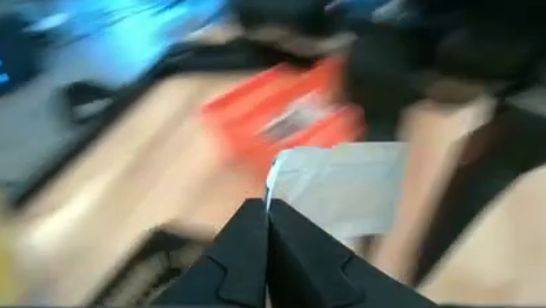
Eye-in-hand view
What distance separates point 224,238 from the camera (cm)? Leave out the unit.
8
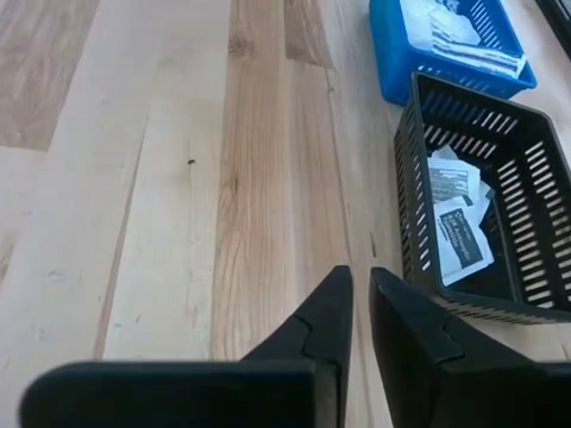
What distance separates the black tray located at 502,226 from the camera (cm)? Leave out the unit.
26
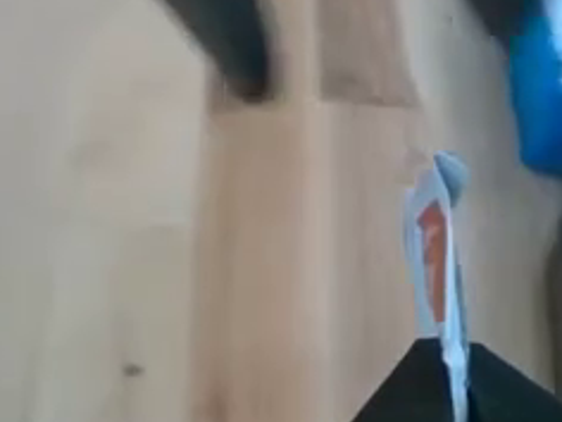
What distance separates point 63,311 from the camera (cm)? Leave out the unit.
24
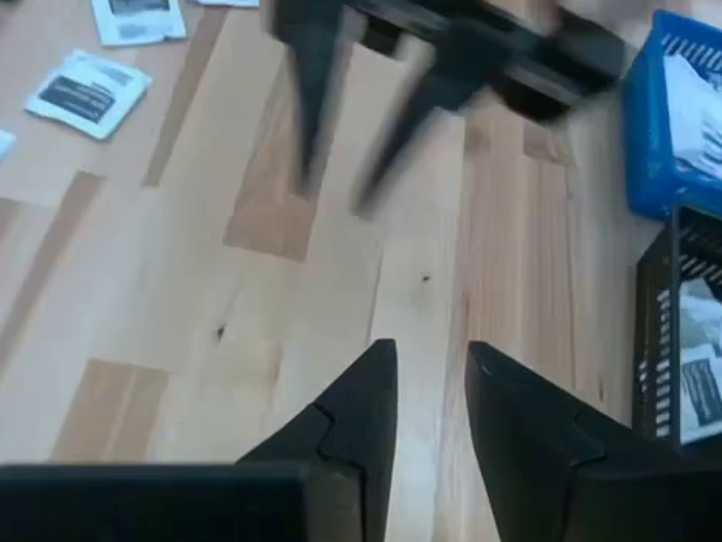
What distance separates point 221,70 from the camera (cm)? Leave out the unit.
33
